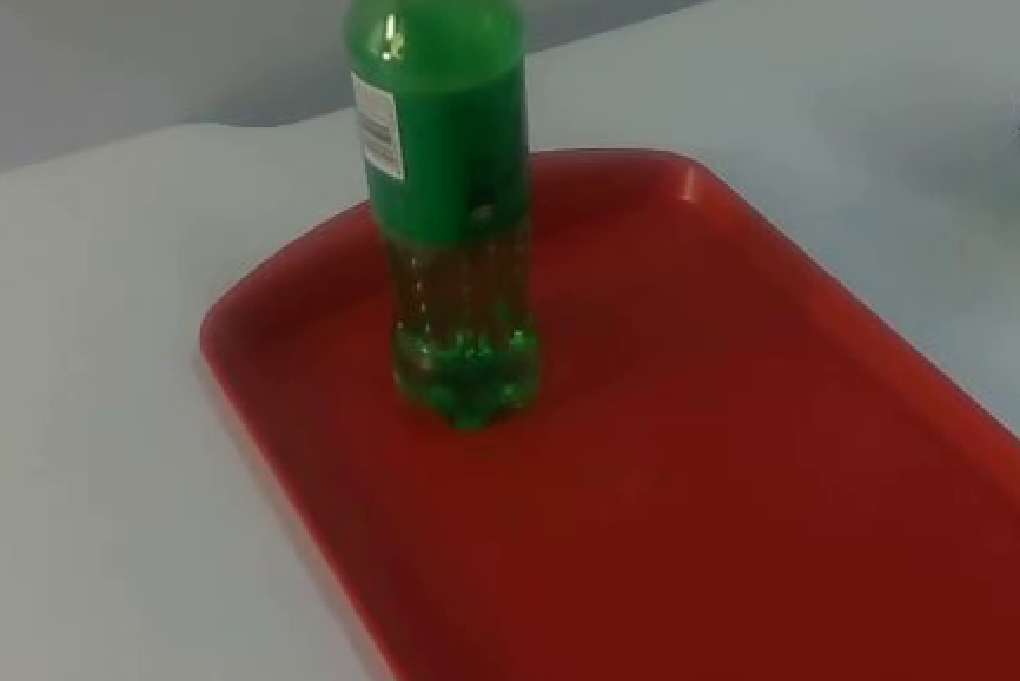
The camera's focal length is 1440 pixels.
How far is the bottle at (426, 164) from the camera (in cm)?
50.4
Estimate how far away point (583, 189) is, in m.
0.681
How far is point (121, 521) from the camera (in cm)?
56.3
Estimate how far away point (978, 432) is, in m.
0.573
